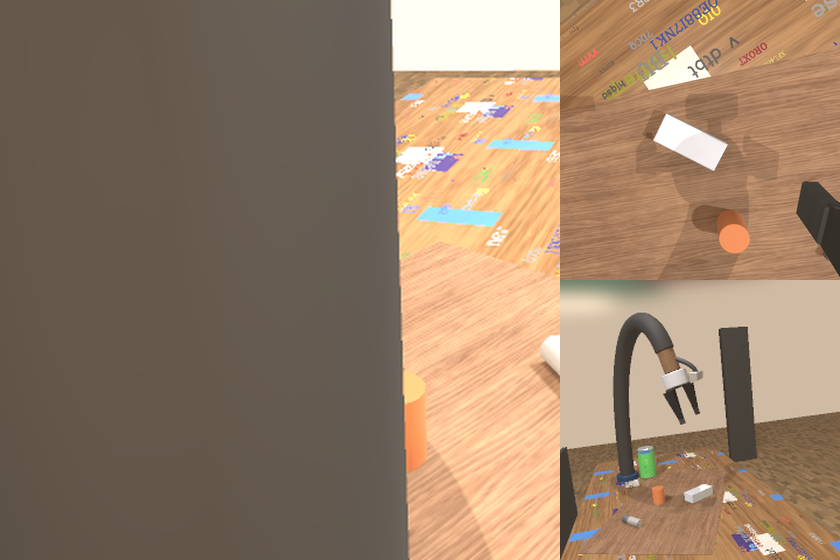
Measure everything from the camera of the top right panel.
Shift the hand to face the cylinder located at x=732, y=231: how much over and up or down? Reply in plain English. -> Needs 0.067 m to the right and 0.154 m down to point at the cylinder located at x=732, y=231.
How far do the fingertips need to slide left or right to match up with the block located at x=690, y=141? Reply in plain English. -> It comes to 0.016 m to the right.
fingertips to the cylinder located at x=732, y=231, forward component along the gripper's axis only? Reply in plain English. -> Around 0.171 m forward.
How far does the hand have to reach forward to get level with the block located at x=690, y=141? Reply in plain English. -> That'd be 0.222 m.
